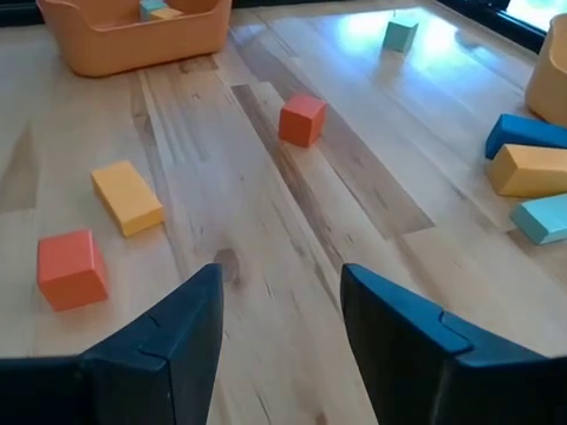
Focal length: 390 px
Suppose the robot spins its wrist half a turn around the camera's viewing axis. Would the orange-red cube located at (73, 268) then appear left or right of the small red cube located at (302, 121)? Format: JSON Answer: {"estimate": "right"}
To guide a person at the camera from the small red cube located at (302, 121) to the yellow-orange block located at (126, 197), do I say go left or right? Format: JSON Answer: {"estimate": "left"}
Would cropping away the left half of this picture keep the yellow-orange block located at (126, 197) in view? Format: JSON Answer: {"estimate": "no"}
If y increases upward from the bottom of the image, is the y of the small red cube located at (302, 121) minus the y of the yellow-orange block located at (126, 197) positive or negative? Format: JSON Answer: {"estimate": "positive"}
